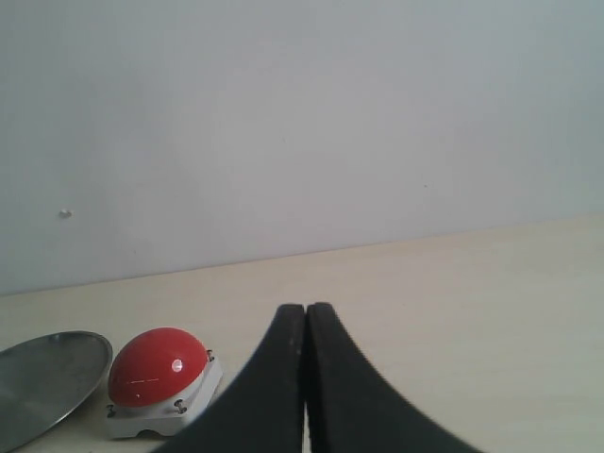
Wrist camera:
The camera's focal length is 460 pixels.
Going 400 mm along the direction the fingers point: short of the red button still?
No

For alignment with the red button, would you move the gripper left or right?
Left

